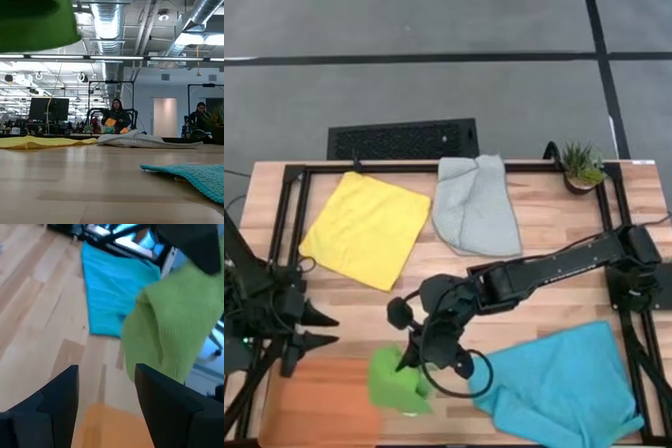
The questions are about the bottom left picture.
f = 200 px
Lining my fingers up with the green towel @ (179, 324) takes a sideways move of 7.0 cm to the right.
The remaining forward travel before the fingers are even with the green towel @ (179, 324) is 7.4 cm.
